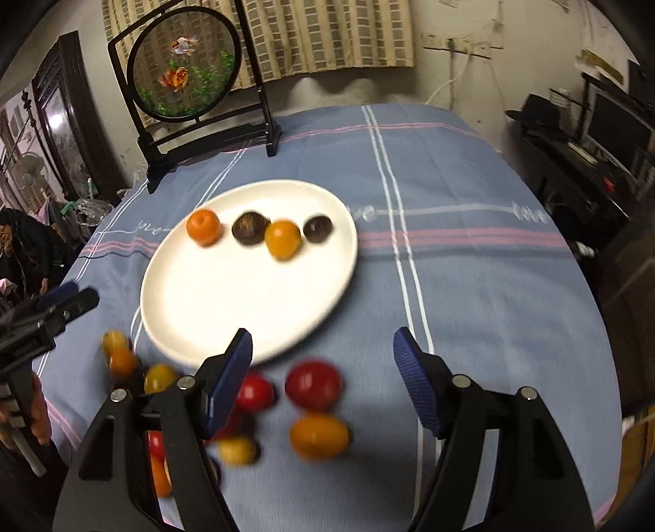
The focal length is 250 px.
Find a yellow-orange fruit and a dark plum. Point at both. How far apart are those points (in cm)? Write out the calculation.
Yellow-orange fruit: pixel (283, 240), depth ≈ 25.6 cm
Dark plum: pixel (317, 227), depth ≈ 26.3 cm
Gap across the image ≈ 3.8 cm
Depth gap = 26.3 − 25.6 = 0.7 cm
Total distance = √(gap across the image² + depth gap²) = √(3.8² + 0.7²) = 3.9 cm
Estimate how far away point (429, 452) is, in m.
0.132
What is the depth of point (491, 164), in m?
0.330
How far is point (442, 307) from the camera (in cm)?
20.4
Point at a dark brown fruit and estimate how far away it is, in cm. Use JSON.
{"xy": [248, 228], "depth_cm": 27.9}
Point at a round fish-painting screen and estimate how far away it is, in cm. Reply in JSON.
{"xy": [186, 82], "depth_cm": 38.7}
